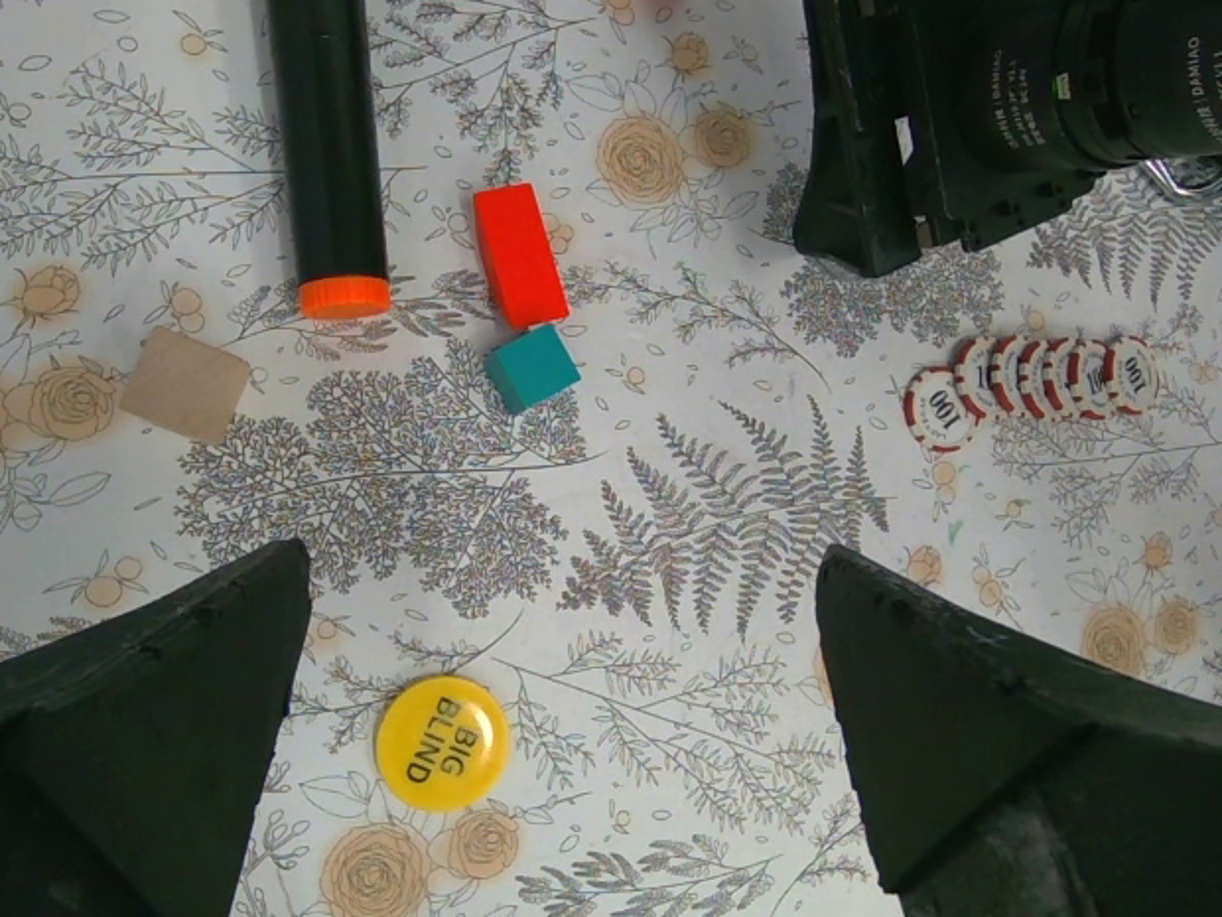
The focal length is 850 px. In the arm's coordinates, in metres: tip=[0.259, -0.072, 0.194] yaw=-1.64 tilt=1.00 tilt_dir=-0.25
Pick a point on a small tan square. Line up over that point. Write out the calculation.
Small tan square: at (190, 383)
Going straight down, the gripper lands at: (427, 549)
Error right in the image ≈ -0.084 m
Error up in the image ≈ 0.054 m
Image right, in the arm's axes = (cos(yaw), sin(yaw)) = (cos(-1.64), sin(-1.64)) = (-0.069, -0.998)
Image up, in the arm's axes = (-sin(yaw), cos(yaw)) = (0.998, -0.069)
Move = error right · image right + error up · image up = -0.084 · (-0.069, -0.998) + 0.054 · (0.998, -0.069) = (0.060, 0.080) m
Goal = tip + move = (0.259, -0.072) + (0.060, 0.080) = (0.319, 0.008) m
Distance to move = √(0.060² + 0.080²) = 0.100 m
Lined up to begin with (within 0.02 m)? 0.100 ≥ 0.02, so no
